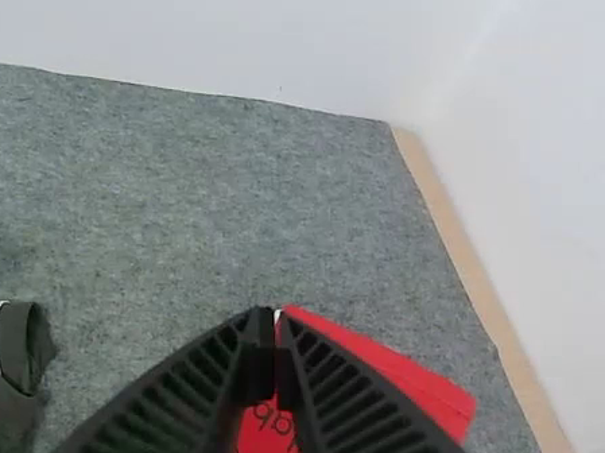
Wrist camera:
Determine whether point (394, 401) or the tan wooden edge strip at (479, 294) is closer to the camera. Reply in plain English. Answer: Weighing point (394, 401) against the tan wooden edge strip at (479, 294) for camera distance, the nearer is point (394, 401).
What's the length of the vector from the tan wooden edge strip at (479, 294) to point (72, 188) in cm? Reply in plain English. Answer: A string stretched from the tan wooden edge strip at (479, 294) to point (72, 188) would measure 38.5 centimeters.
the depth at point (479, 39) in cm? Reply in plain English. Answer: Looking through the camera, point (479, 39) is about 61.1 centimeters away.
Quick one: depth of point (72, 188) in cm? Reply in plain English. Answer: The range from the camera to point (72, 188) is 47.9 centimeters.
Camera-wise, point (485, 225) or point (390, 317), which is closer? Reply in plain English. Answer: Of point (485, 225) and point (390, 317), the shallower in depth is point (390, 317).
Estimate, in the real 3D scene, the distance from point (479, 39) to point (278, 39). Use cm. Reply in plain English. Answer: distance from point (479, 39) to point (278, 39) is roughly 20.3 centimeters
